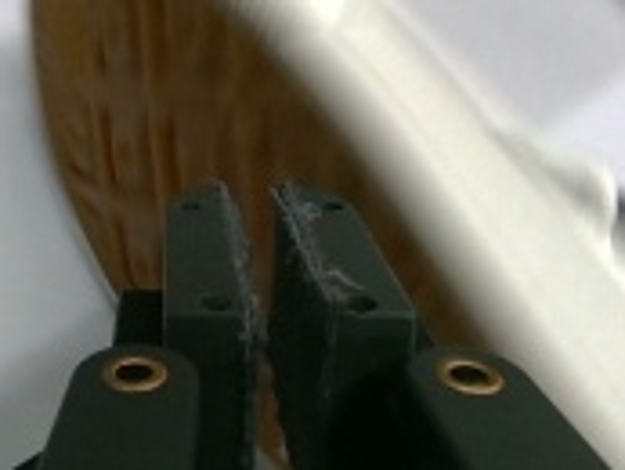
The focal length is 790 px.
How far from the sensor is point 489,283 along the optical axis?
0.109 meters

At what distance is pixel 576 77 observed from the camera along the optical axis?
1.064 ft

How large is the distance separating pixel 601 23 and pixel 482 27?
0.069 metres

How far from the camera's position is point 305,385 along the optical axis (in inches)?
3.45

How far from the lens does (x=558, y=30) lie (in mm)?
344

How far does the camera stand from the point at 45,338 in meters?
0.171

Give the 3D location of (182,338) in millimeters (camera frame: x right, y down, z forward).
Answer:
(-13, 10, 78)

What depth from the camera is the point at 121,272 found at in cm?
18.1

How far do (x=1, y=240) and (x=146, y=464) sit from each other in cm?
13.7

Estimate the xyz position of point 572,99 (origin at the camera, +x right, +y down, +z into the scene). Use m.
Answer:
(0.096, -0.052, 0.313)

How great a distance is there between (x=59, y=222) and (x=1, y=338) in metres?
0.036

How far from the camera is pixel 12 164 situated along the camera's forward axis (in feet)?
0.643

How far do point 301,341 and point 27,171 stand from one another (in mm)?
133

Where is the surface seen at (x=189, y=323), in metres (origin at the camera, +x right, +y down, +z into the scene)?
(-0.013, 0.009, 0.078)

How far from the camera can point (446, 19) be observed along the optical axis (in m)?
0.319

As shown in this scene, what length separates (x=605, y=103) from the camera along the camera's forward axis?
318 mm

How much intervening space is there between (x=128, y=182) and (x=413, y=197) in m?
0.083
